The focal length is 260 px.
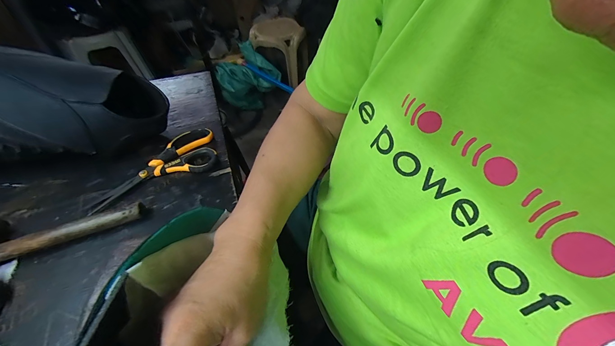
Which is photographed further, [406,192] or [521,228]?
[406,192]

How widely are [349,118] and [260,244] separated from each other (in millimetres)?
140

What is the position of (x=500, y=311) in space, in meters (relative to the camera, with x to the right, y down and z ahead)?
(0.113, 0.081, 0.155)

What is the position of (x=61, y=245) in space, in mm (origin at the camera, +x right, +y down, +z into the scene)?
(-310, 92, 333)

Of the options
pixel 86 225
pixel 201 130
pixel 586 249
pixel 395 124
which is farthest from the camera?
pixel 201 130

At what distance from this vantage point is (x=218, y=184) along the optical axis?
0.390m

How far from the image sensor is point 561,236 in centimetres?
12.9

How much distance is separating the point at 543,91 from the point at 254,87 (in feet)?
4.972

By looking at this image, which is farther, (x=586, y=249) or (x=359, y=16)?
(x=359, y=16)

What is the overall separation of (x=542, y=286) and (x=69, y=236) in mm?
458

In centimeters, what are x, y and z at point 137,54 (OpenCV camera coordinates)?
(-94.3, -65.8, 146.7)

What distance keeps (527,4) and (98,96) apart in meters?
0.479

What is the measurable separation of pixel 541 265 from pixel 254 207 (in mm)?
206

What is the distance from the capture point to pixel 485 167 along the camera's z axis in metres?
0.169

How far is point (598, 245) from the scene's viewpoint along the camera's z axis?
12.1 centimetres

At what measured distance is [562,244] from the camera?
0.424 ft

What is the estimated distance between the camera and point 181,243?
241 mm

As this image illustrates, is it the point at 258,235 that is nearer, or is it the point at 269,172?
the point at 258,235

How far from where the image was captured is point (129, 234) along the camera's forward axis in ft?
1.116

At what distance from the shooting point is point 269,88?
1.456 metres

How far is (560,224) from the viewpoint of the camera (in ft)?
0.430

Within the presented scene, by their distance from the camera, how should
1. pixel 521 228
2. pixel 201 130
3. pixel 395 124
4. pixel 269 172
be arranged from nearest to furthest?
pixel 521 228, pixel 395 124, pixel 269 172, pixel 201 130

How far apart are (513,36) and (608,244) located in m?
0.111
